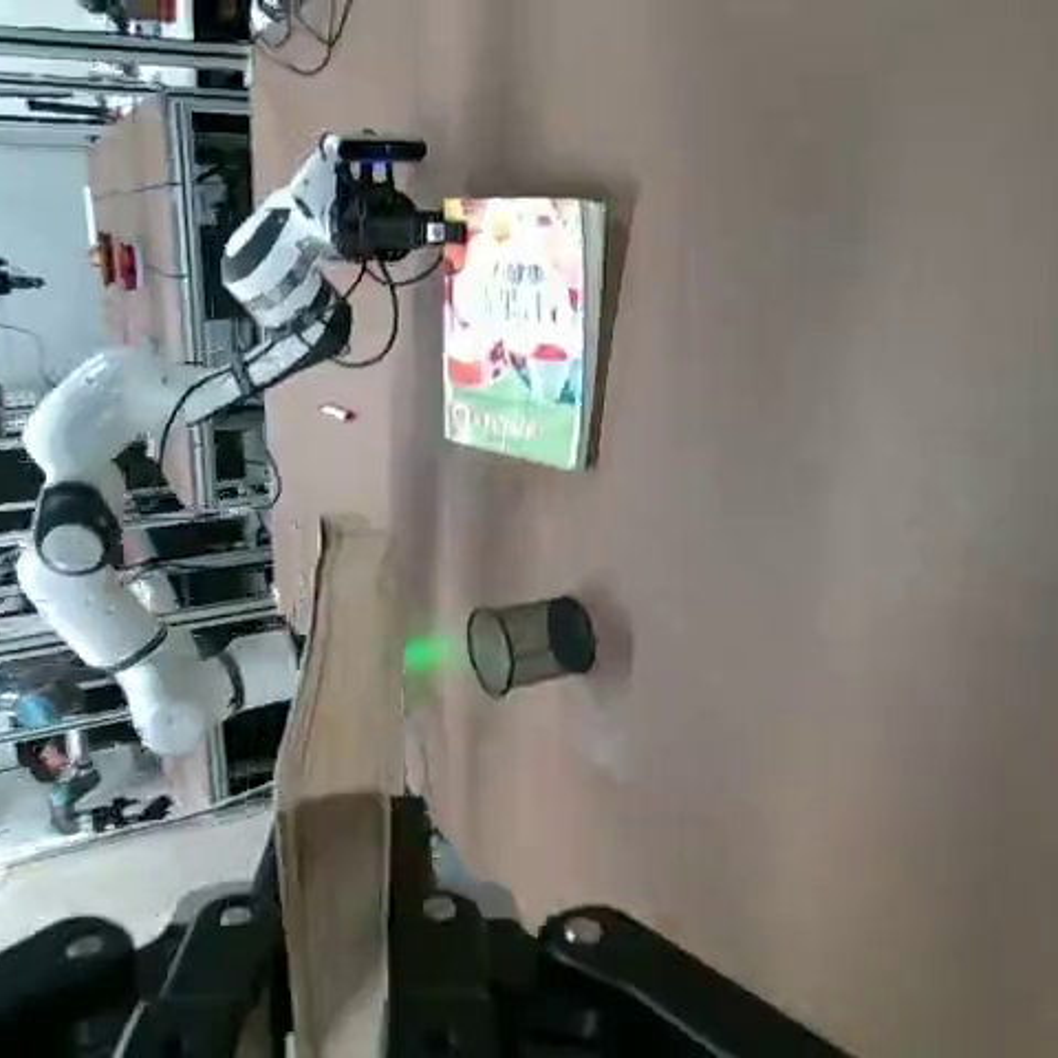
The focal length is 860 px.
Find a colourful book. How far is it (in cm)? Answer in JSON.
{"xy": [525, 274], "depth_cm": 83.4}
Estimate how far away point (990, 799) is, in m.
0.488
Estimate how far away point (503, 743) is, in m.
1.044
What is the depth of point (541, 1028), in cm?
9.9
